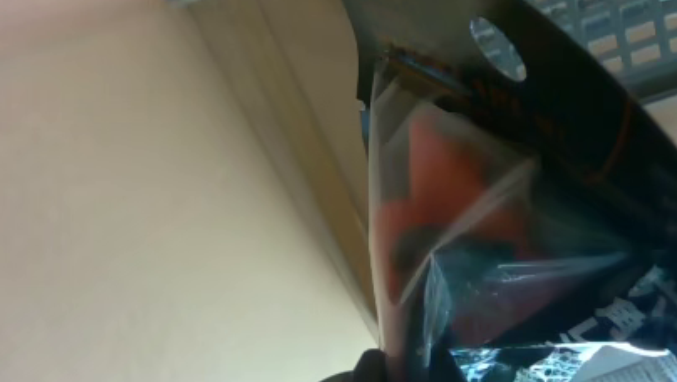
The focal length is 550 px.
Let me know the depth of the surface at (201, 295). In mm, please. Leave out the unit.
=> 704
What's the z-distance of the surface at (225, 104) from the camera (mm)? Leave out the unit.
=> 951
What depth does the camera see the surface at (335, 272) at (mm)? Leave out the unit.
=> 1173
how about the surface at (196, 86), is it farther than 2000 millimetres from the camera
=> no
